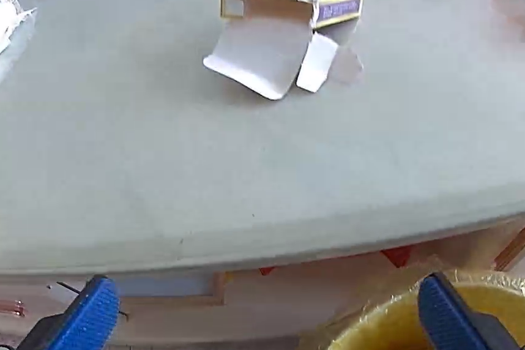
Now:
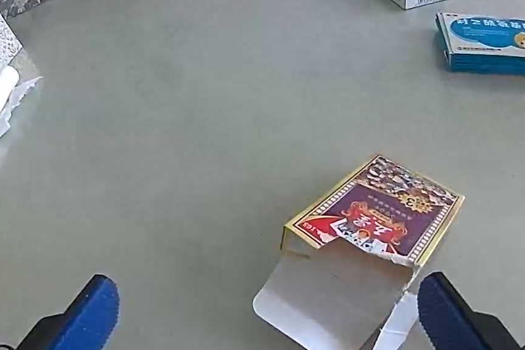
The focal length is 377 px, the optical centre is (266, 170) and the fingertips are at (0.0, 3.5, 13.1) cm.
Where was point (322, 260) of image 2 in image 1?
[253, 22]
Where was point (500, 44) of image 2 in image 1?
out of view
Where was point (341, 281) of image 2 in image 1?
[268, 35]
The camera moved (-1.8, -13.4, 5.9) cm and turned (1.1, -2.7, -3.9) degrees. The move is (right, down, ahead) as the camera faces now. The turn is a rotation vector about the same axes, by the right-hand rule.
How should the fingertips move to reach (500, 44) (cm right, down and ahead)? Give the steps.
In image 1: out of view, so can't triangulate
Depth ≈ 24.6 cm
Right of the camera ≈ 18.6 cm
Down from the camera ≈ -10.1 cm
From the fingertips = (right, down, depth) - fingertips = (18.6, -10.1, 24.6) - (0.0, 3.5, 13.1) = (18.6, -13.6, 11.5) cm
Would closing now pinch that exact spot? no
